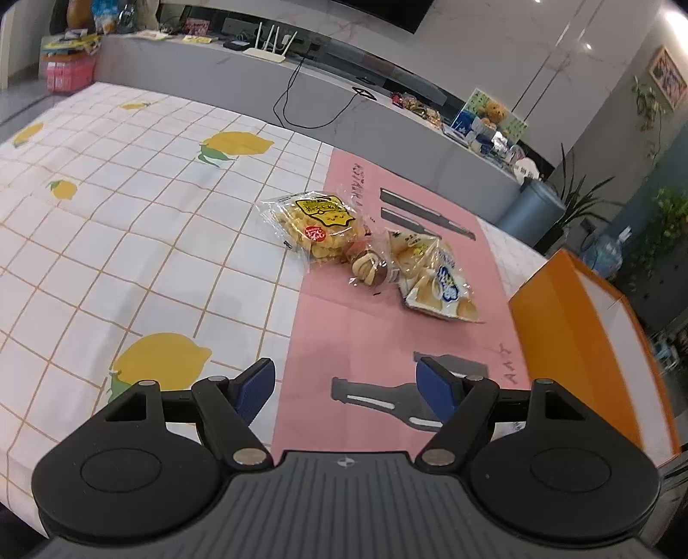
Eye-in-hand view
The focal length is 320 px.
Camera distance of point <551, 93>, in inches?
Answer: Roughly 49.9 inches.
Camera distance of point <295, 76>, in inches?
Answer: Roughly 46.6 inches.
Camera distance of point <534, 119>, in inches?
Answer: Roughly 55.3 inches.
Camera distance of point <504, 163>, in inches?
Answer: Roughly 58.6 inches.
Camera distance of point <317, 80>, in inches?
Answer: Roughly 47.2 inches.
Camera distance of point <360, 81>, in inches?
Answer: Roughly 56.5 inches.
